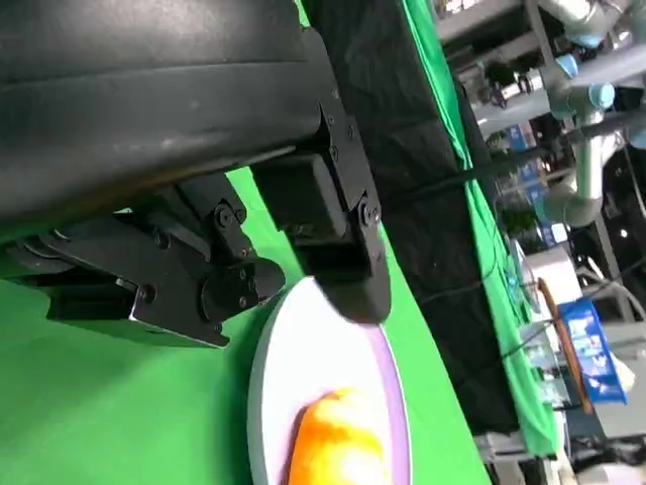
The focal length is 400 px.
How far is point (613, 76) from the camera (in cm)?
140.4
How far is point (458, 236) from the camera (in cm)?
84.5
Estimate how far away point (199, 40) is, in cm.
6.5
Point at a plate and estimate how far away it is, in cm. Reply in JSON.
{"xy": [313, 354], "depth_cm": 27.5}
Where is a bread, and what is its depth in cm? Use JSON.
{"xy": [337, 449], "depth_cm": 21.2}
